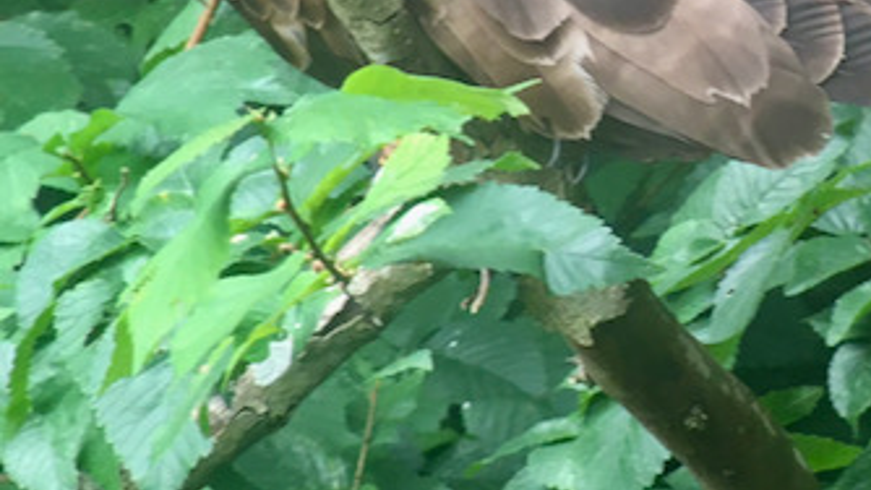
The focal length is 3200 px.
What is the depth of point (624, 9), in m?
1.35
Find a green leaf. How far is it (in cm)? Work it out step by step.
Pixel: (528, 238)
Opposite edges: (431, 225), (642, 261)
Apparent size = sqrt((642 - 431)^2 + (261 - 225)^2) = 214 px
Real size: about 7.8 cm
Depth = focal length * real size / apparent size = 3200 * 7.8 / 214 = 116.6 cm
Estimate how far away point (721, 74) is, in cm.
132.7
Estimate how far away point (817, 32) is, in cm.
134.3
